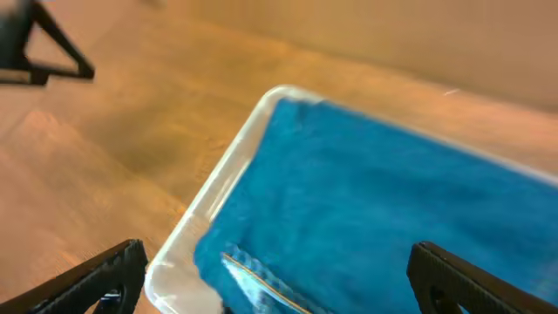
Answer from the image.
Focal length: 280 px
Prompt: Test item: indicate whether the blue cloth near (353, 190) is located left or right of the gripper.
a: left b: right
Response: b

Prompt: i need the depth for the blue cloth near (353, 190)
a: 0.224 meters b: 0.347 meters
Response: b

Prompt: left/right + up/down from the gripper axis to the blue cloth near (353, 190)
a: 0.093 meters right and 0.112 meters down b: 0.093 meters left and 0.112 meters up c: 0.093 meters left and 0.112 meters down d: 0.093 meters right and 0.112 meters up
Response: a

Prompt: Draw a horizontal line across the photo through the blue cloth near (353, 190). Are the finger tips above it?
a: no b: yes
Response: a

